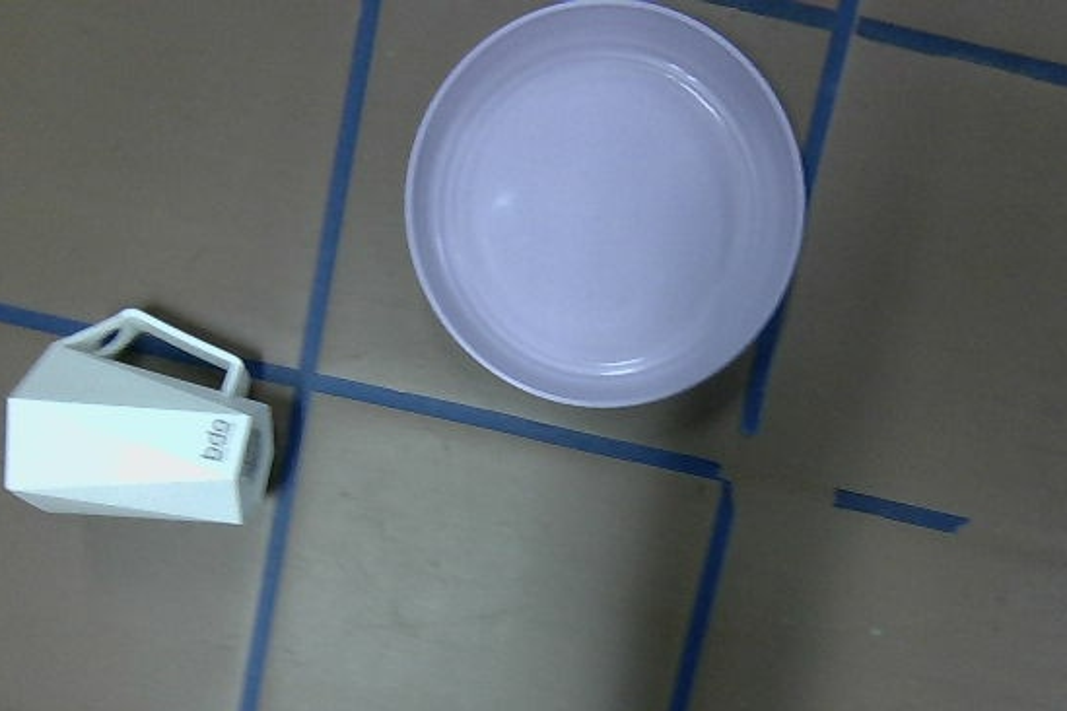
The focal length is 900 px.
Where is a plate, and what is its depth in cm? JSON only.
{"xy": [607, 183], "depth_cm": 46.8}
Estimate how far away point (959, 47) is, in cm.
46.0
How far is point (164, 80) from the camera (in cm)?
47.2
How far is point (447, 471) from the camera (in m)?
0.496
